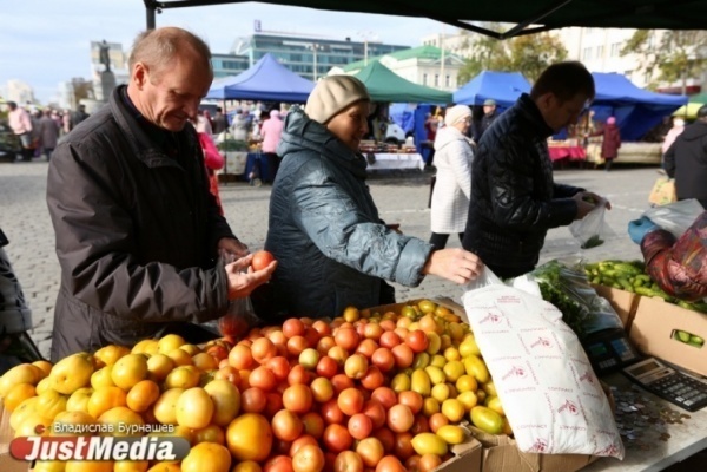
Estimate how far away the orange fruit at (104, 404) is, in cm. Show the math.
Opposite edges: (87, 409), (124, 391)
True size ≈ 11.0 cm
Apparent size = √((124 − 87)² + (409 − 391)²) = 41 px
Focal length ≈ 520 px
Distance = focal length × true size / apparent size = 520 × 11.0 / 41 = 139.5 cm
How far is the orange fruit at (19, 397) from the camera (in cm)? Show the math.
Opposite edges: (4, 406), (33, 386)
True size ≈ 10.5 cm
Apparent size = √((33 − 4)² + (406 − 386)²) = 35 px
Distance = focal length × true size / apparent size = 520 × 10.5 / 35 = 156.0 cm
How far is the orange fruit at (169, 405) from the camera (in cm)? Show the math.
Opposite edges: (172, 388), (163, 424)
True size ≈ 9.8 cm
Apparent size = √((172 − 163)² + (424 − 388)²) = 37 px
Distance = focal length × true size / apparent size = 520 × 9.8 / 37 = 137.7 cm
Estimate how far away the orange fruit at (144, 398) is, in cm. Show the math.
Opposite edges: (129, 408), (155, 382)
True size ≈ 9.8 cm
Apparent size = √((155 − 129)² + (408 − 382)²) = 37 px
Distance = focal length × true size / apparent size = 520 × 9.8 / 37 = 137.7 cm
